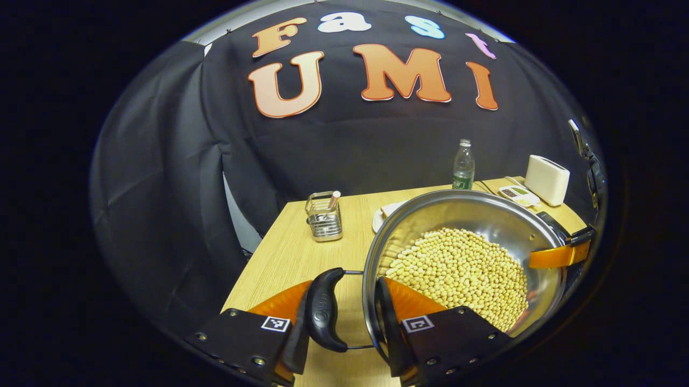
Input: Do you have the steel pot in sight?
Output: yes
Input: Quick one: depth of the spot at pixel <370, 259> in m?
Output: 0.133
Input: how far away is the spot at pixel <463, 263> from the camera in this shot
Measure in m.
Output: 0.162
